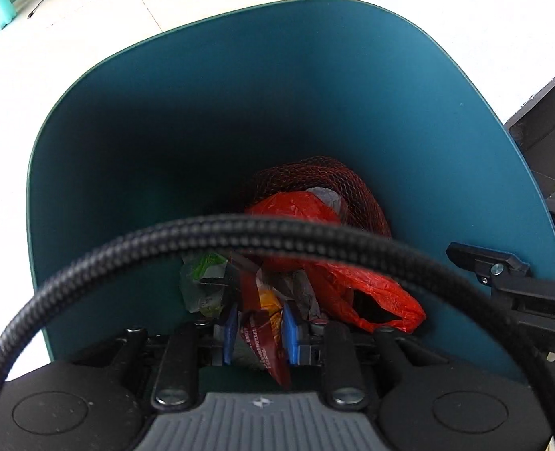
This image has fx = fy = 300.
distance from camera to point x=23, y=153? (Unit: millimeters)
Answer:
About 400 millimeters from the camera.
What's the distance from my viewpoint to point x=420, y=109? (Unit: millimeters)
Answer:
Somewhere near 138 millimeters.
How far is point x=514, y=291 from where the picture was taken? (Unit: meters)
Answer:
I'd estimate 0.102 meters.
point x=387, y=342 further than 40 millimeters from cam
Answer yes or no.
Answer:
yes
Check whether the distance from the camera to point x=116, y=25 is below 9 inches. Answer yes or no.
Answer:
no
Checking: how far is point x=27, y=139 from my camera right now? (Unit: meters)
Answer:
Around 0.409 meters.
